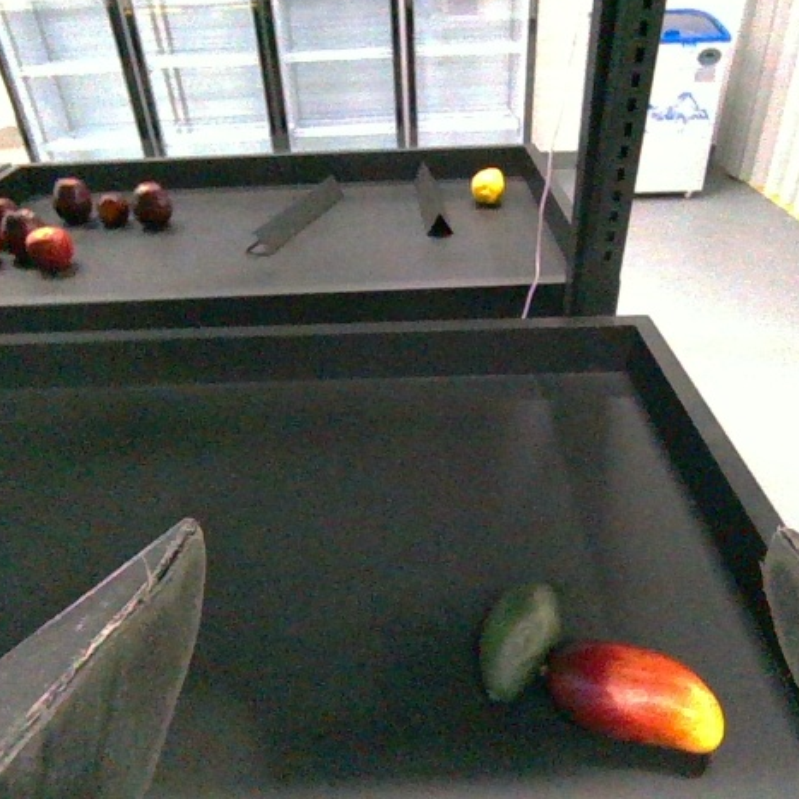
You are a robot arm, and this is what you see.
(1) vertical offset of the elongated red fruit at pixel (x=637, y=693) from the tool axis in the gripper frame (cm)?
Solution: 33.5 down
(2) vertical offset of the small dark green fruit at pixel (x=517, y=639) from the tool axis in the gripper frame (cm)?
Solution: 33.9 down
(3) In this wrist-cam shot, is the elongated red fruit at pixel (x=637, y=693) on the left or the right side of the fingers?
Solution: right
